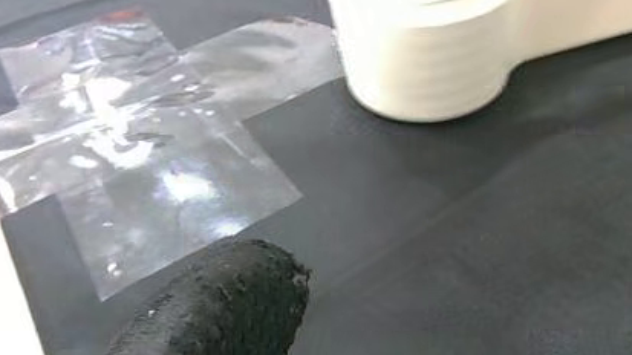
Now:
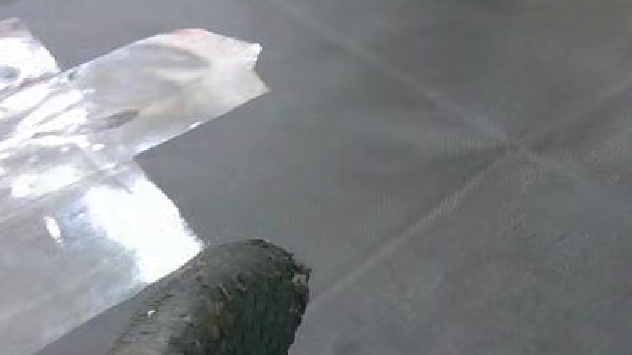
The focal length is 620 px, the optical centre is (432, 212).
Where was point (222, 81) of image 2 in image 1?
[313, 61]
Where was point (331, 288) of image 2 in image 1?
[408, 232]
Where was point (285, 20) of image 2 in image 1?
hidden
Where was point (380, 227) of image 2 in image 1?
[450, 185]
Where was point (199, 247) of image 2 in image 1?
[296, 195]
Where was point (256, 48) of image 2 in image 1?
hidden
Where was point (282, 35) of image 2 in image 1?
hidden
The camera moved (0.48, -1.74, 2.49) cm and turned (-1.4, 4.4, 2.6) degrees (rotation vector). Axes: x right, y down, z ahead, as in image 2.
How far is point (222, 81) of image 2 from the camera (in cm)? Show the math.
In image 1: (313, 61)
Lens distortion: small
With the camera's turn undone = (313, 61) rotated by (1.4, -4.4, -2.6) degrees = (255, 49)
Shift in x = 255 − 222 = 33 px
Pixels from centre = 255 − 432 = -177 px
Depth = (focal length × move right − pixels from centre × move ahead) / shift = (620 × 0.48 − (-177) × 2.49) / 33 = (297.6 − (-440.73)) / 33 = 738.33 / 33 = 22.4 cm
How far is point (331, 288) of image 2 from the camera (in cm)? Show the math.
In image 1: (408, 232)
Lens distortion: small
With the camera's turn undone = (408, 232) rotated by (1.4, -4.4, -2.6) degrees = (361, 219)
Shift in y = 219 − 288 = -69 px
Pixels from centre = 219 − 212 = 7 px
Depth = (focal length × move down − pixels from centre × move ahead) / shift = (620 × (-1.74) − 7 × 2.49) / (-69) = (-1078.8 − 17.43) / (-69) = -1096.23 / (-69) = 15.9 cm
